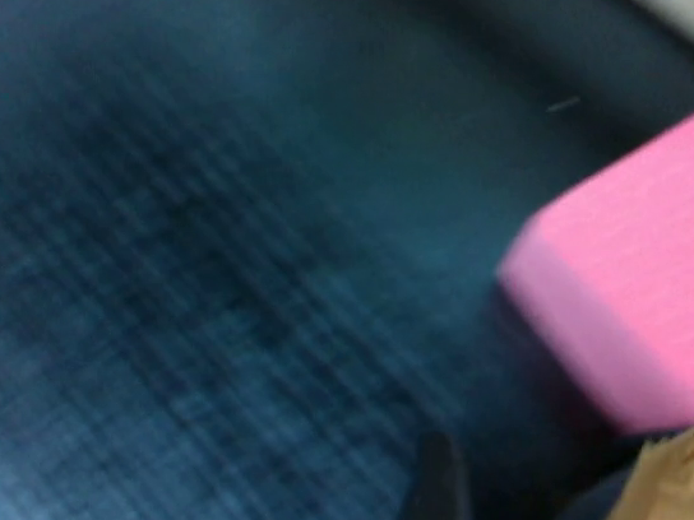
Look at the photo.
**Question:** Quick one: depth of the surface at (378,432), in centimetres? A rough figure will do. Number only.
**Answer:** 15

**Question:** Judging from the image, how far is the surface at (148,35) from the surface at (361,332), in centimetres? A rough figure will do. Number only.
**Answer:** 8

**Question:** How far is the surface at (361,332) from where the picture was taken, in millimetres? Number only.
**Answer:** 158

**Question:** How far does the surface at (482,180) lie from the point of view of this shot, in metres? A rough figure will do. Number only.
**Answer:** 0.17

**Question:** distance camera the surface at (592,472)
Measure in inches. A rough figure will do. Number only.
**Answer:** 6

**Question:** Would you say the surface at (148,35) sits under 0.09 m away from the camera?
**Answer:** No.

